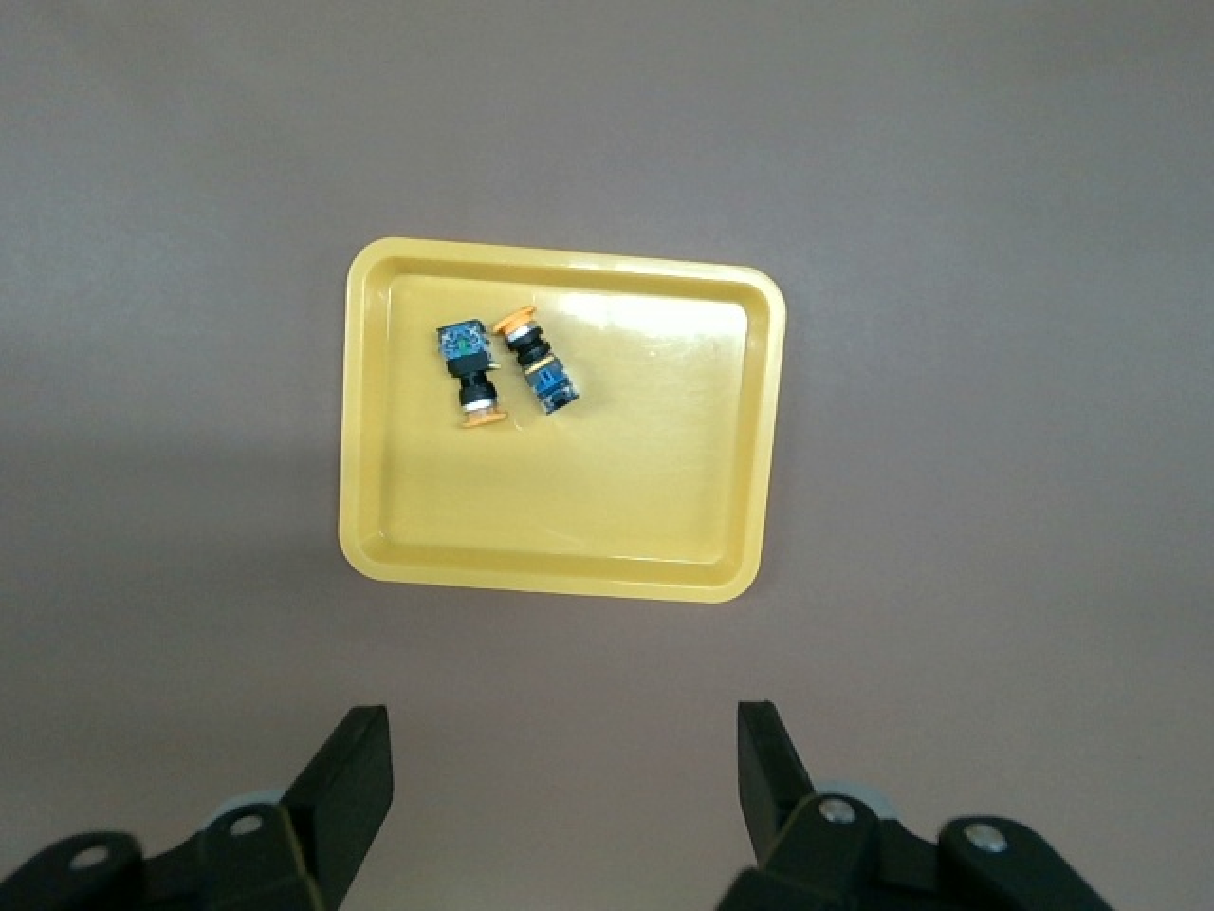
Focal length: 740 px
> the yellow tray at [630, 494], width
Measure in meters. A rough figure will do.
0.33 meters.
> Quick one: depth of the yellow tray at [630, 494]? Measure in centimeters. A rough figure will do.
60 centimeters.
